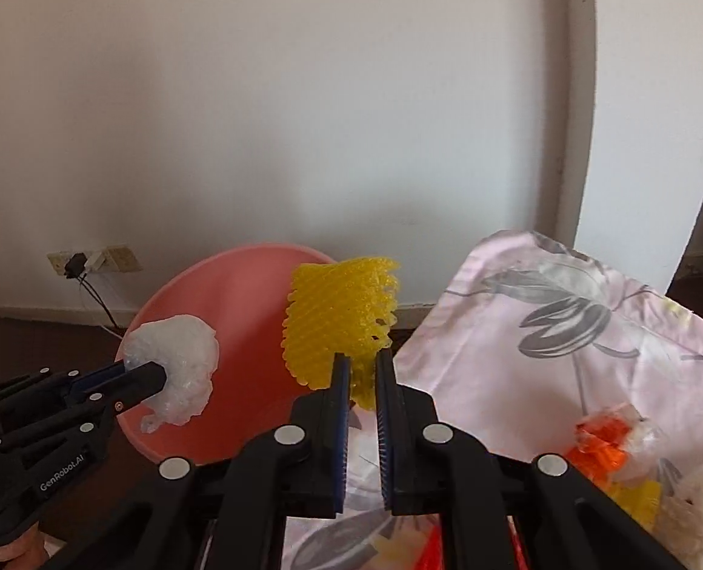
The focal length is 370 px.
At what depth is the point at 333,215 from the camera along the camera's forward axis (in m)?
0.707

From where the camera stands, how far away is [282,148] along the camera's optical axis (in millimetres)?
616

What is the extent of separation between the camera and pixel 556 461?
0.064 m

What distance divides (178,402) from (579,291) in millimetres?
304

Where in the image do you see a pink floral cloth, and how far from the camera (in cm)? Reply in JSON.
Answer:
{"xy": [632, 327], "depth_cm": 23.2}

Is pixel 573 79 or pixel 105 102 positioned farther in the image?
pixel 105 102

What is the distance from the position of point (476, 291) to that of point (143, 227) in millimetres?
786

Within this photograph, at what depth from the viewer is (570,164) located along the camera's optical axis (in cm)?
51.2

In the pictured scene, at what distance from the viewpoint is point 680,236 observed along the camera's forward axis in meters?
0.484

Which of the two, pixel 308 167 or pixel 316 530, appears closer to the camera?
pixel 316 530

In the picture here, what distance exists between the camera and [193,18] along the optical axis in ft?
1.471

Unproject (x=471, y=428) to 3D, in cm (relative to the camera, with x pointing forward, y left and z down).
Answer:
(22.3, -7.7, 9.5)

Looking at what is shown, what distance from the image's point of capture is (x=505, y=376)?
245mm

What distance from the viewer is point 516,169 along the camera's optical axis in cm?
58.1

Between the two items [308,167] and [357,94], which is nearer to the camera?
[357,94]

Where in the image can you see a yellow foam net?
[341,315]

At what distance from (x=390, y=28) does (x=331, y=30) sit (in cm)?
8.8

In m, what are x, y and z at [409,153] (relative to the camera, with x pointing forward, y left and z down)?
(0.595, -0.097, -0.221)

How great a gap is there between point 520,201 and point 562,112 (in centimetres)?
18.8
